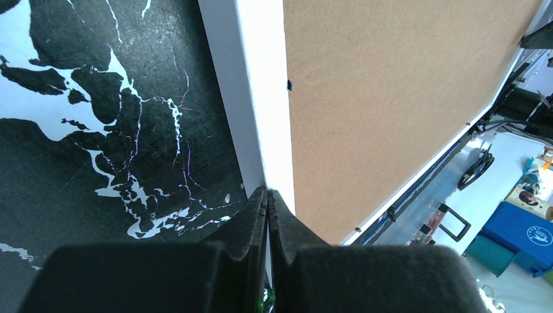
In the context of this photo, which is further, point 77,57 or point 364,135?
point 364,135

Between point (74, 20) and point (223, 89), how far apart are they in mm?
55

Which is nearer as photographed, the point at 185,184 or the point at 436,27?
the point at 185,184

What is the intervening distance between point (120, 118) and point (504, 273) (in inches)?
106.80

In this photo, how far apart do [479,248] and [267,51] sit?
8.440ft

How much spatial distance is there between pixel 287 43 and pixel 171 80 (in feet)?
0.168

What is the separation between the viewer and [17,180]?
9.0 cm

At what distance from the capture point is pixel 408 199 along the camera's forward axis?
0.504 meters

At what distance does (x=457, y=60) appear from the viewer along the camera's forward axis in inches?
9.81

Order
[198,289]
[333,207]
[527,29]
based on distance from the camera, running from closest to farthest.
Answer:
[198,289], [333,207], [527,29]

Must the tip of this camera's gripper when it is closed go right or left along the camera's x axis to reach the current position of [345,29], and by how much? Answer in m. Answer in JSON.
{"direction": "right", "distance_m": 0.038}

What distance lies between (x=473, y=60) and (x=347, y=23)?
8.72 inches

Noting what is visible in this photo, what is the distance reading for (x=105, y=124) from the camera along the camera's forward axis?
10.0 cm

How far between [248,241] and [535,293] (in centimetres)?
279.3

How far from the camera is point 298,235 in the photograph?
0.274 ft

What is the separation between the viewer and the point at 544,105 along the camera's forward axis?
526 mm

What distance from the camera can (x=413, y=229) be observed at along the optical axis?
80.5 cm

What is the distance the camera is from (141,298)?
2.9cm

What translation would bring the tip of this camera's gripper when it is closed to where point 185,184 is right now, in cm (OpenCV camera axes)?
(-4.0, -0.5, -1.0)

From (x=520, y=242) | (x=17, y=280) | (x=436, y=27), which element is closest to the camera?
(x=17, y=280)

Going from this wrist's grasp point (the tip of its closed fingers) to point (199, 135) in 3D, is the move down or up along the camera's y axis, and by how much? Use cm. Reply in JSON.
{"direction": "up", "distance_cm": 2.8}

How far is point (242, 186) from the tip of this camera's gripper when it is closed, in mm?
26

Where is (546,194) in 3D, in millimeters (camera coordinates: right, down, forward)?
(2067, 265, 2089)

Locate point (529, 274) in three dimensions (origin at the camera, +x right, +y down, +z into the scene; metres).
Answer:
(1.857, 0.827, 2.006)

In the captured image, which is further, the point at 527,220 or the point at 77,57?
the point at 527,220

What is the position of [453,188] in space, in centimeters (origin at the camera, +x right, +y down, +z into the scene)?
(59.4, 9.6, 91.0)

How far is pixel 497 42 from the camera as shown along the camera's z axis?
0.305 metres
